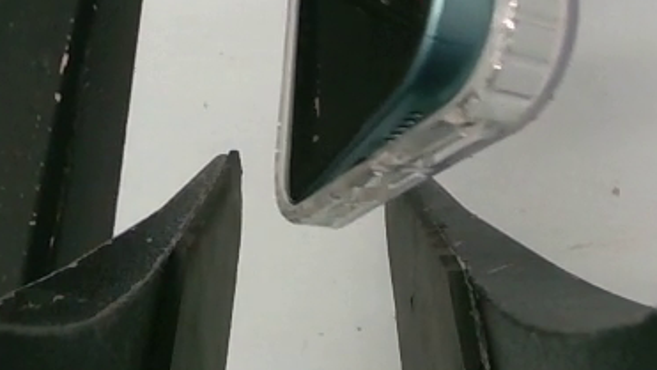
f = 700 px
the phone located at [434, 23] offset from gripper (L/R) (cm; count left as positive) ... -1.4
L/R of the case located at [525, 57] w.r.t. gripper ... right
